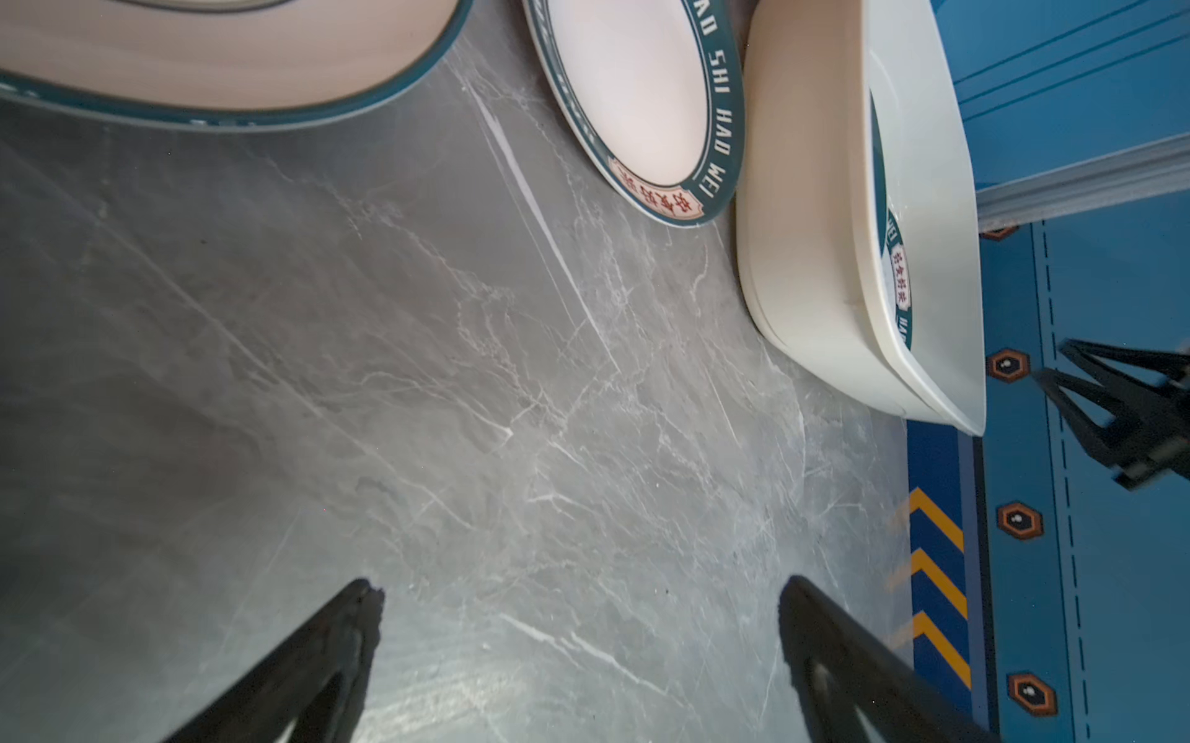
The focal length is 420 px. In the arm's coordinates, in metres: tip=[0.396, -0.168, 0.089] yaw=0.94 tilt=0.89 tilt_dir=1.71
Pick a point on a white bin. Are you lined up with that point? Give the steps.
White bin: at (837, 55)
Going straight down, the gripper lands at: (437, 533)
Error right in the image ≈ 0.184 m
Error up in the image ≈ 0.224 m
Image right, in the arm's axes = (cos(yaw), sin(yaw)) = (cos(0.94), sin(0.94)) = (0.590, 0.808)
Image up, in the arm's axes = (-sin(yaw), cos(yaw)) = (-0.808, 0.590)
Move = error right × image right + error up × image up = 0.184 × (0.590, 0.808) + 0.224 × (-0.808, 0.590) = (-0.072, 0.281) m
Goal = tip + move = (0.396, -0.168) + (-0.072, 0.281) = (0.324, 0.113) m
Distance to move = √((-0.072)² + 0.281²) = 0.290 m
Lined up (within 0.02 m)? 0.290 ≥ 0.02, so no
